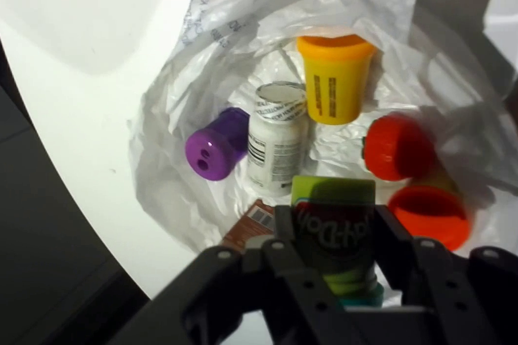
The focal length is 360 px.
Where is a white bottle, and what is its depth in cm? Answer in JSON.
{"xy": [278, 142], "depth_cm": 26.7}
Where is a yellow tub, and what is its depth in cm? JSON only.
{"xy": [336, 87], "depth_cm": 22.4}
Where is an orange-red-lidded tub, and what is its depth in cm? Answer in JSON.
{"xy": [433, 221], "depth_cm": 22.9}
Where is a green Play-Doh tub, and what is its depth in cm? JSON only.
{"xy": [316, 189], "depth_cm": 15.9}
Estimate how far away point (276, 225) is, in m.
0.144
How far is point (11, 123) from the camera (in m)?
2.026
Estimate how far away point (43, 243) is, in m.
2.063
